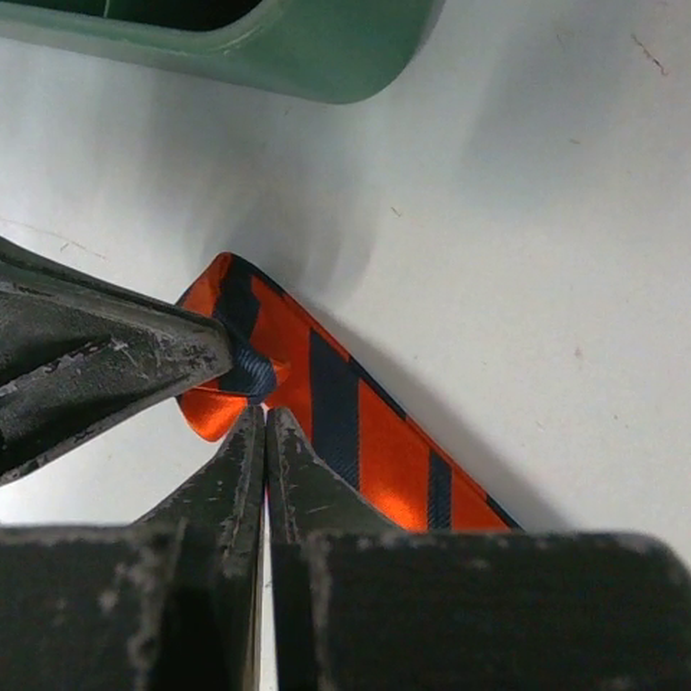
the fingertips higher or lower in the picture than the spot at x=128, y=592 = Higher
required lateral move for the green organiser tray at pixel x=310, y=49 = Right
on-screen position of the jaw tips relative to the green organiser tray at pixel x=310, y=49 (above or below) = Below
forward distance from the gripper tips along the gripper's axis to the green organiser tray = 75 mm
